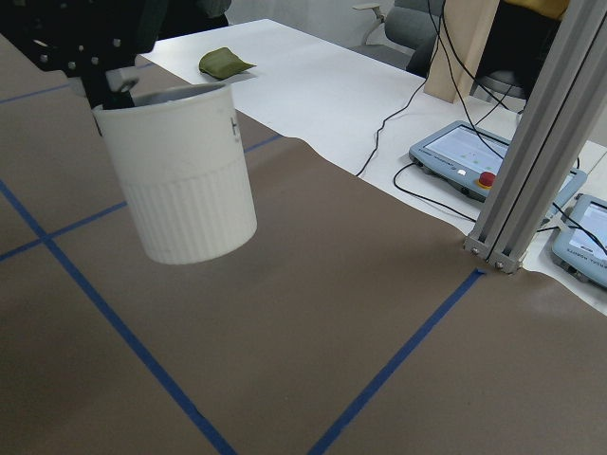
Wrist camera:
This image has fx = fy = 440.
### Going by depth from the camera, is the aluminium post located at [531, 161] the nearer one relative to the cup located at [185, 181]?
No.

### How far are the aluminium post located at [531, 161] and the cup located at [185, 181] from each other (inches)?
14.2

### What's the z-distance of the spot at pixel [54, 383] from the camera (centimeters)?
39.4

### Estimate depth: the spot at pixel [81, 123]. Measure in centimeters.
74.7

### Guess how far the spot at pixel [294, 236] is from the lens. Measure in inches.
22.4

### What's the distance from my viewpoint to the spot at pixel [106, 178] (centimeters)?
63.4

